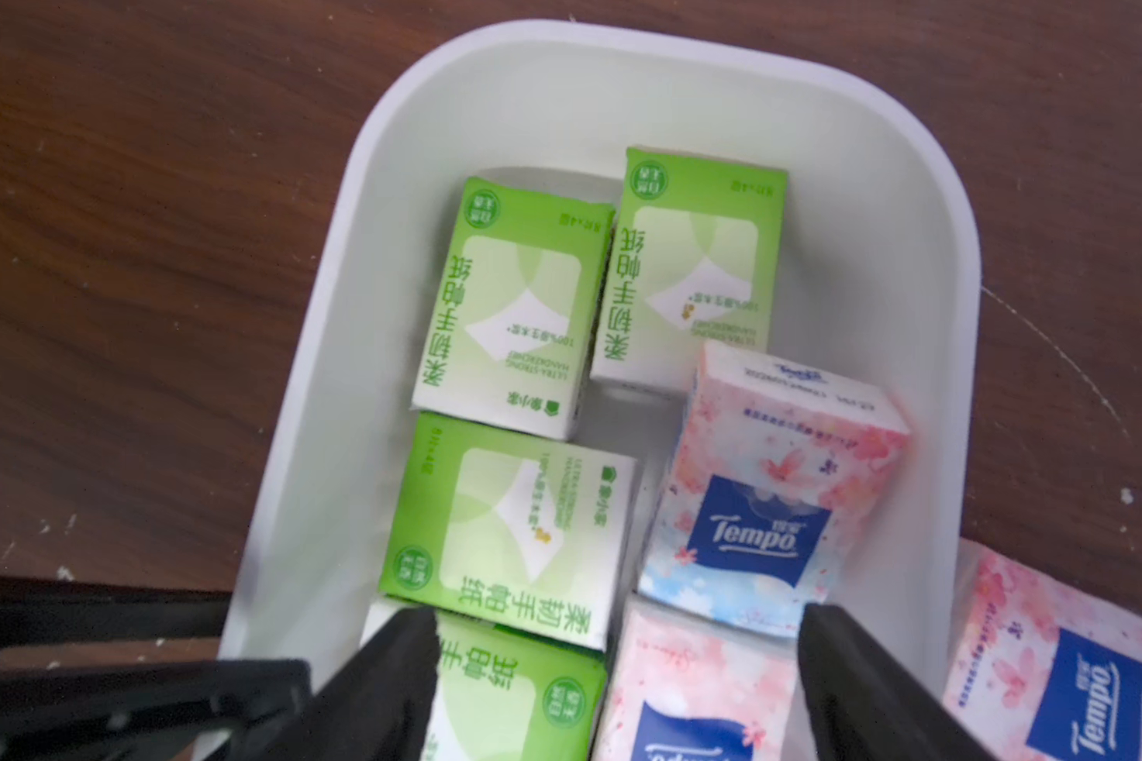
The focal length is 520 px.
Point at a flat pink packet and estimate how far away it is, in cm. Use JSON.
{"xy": [690, 712], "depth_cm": 14.9}
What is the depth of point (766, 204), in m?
0.174
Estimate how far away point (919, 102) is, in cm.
21.1
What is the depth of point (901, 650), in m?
0.127
